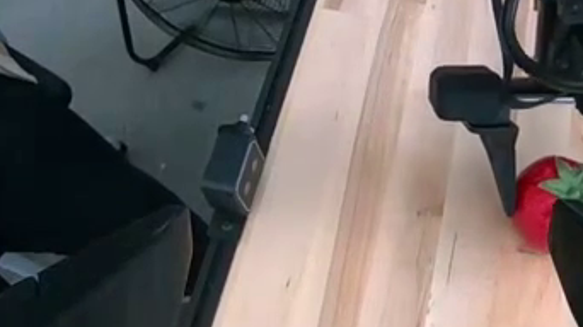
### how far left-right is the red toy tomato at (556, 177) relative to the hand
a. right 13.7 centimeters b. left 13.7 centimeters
a. right 13.7 centimeters

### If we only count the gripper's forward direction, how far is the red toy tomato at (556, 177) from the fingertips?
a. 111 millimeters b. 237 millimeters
b. 237 millimeters

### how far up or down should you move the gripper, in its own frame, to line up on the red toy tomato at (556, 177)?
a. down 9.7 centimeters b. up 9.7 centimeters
a. down 9.7 centimeters

